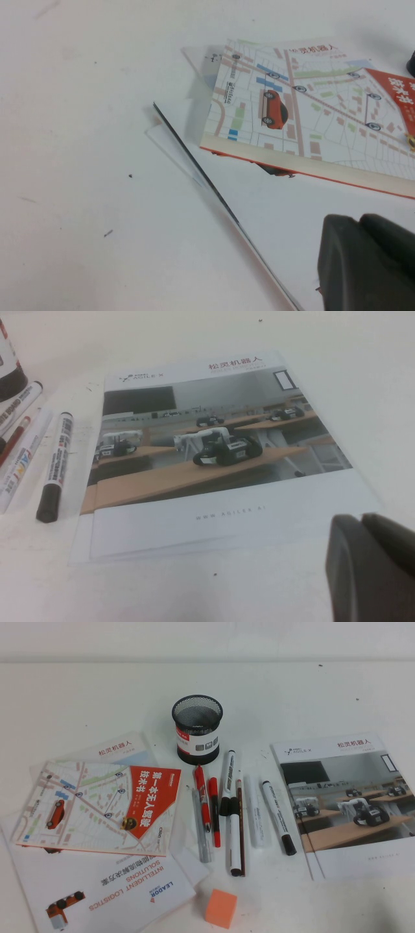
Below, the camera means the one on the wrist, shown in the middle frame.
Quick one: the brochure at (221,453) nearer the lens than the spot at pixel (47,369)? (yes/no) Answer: yes
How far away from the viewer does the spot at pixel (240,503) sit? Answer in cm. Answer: 31.1 centimeters
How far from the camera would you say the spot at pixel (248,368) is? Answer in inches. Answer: 19.1 inches
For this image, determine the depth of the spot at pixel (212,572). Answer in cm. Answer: 26.6 centimeters
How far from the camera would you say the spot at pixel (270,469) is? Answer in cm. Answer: 33.8 centimeters
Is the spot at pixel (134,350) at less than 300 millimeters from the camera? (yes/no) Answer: no
